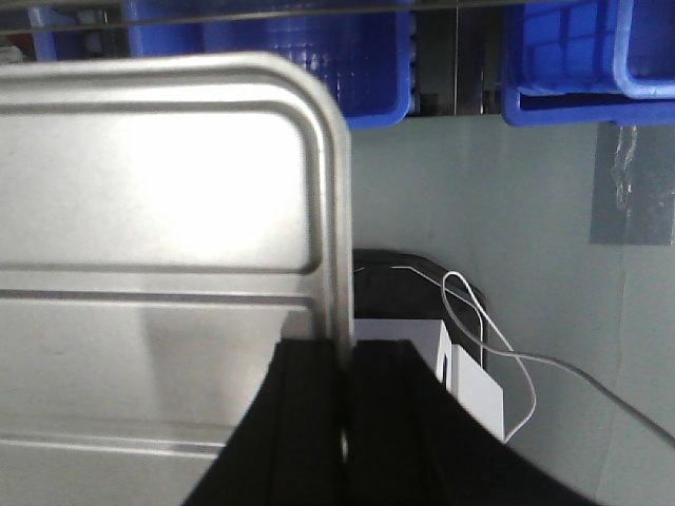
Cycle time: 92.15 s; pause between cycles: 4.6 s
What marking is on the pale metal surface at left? It has raised ridges or grooves running across it.
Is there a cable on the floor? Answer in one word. Yes
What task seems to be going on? Unclear, perhaps moving around storage bins
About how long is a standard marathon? About 42.2 kilometres
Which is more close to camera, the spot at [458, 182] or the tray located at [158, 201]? the tray located at [158, 201]
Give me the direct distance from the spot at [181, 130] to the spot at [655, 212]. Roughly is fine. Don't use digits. one hundred three centimetres
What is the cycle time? 92.15 s
